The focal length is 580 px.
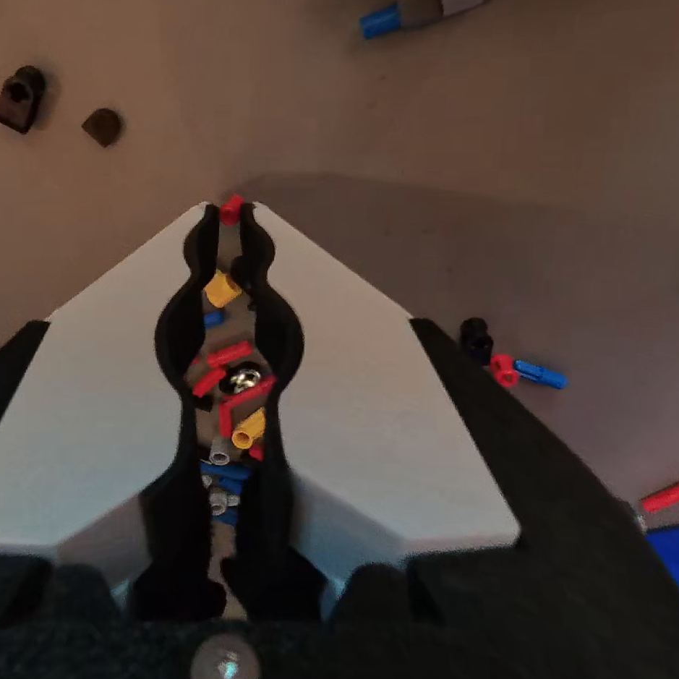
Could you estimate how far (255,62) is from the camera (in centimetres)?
12.8

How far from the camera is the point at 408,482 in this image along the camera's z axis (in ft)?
0.245

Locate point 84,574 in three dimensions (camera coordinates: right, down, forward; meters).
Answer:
(-0.027, 0.024, 0.060)

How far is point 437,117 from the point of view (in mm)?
142

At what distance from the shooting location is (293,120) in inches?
5.46

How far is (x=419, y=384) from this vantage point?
0.088 metres

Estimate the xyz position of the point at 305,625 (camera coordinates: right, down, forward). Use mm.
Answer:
(-4, 25, 57)

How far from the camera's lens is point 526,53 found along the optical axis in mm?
133

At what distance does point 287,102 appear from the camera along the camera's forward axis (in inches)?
5.32

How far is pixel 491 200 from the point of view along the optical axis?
0.158 m

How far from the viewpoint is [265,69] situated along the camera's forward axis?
0.129m

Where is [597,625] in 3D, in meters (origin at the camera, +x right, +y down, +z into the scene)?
(0.024, 0.027, 0.066)
